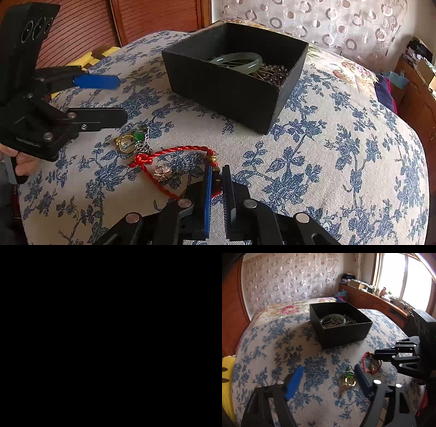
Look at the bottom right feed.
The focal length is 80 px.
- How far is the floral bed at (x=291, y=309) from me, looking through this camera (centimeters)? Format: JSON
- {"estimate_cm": 94.0}
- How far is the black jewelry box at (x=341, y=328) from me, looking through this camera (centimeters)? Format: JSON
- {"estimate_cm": 14.8}
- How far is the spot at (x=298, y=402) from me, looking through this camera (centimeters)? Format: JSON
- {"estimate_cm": 10.1}
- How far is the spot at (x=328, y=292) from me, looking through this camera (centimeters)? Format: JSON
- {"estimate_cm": 186.3}
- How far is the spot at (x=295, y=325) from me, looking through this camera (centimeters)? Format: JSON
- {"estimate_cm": 23.2}
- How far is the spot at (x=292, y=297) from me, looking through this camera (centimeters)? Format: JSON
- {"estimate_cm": 160.8}
